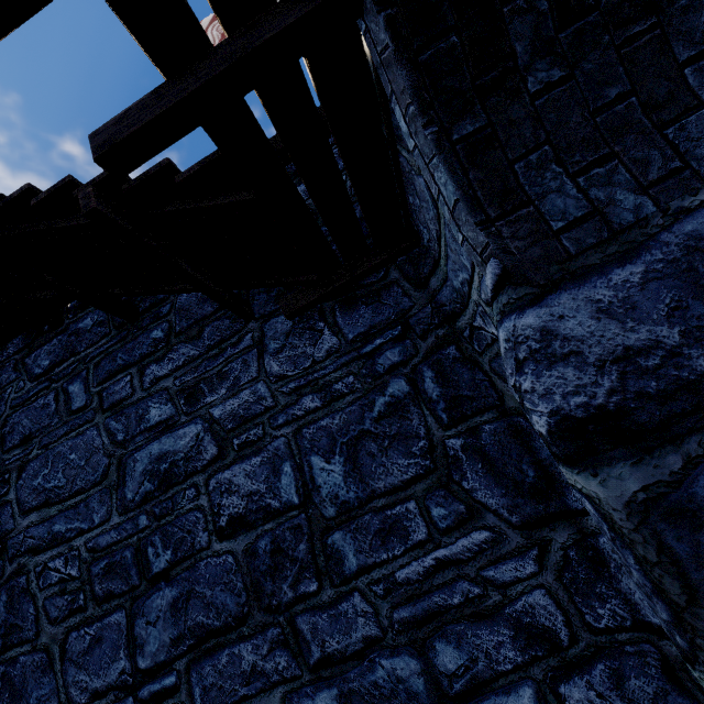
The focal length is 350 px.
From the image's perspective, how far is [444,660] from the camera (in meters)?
2.39

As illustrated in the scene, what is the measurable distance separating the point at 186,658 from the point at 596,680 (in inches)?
117

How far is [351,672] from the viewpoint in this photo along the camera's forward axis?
2.52 m

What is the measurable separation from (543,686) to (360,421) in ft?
6.72

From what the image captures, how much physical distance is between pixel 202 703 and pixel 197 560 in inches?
38.9

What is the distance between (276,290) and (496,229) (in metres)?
2.60

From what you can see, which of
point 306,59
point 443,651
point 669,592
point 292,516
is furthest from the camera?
point 292,516

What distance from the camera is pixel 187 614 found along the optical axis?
2.95m

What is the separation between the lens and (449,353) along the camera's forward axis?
2883 mm

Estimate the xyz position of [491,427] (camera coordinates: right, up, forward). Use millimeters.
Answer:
(1049, -568, 2654)

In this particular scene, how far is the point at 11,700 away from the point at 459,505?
14.3ft

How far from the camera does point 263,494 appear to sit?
305 cm

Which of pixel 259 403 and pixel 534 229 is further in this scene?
pixel 259 403

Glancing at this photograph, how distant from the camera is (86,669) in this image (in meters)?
3.05

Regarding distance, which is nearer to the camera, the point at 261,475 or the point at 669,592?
the point at 669,592

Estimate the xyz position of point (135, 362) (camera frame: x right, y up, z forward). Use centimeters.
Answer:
(-236, -11, 385)

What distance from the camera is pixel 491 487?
260 centimetres

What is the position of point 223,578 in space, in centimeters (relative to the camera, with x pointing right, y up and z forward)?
(-107, -189, 295)

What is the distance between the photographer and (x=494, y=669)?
2.30 m

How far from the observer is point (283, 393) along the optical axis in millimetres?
3266

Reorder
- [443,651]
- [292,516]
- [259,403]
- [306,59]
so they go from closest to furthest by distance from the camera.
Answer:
[306,59], [443,651], [292,516], [259,403]

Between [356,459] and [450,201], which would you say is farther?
[356,459]

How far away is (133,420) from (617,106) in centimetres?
432
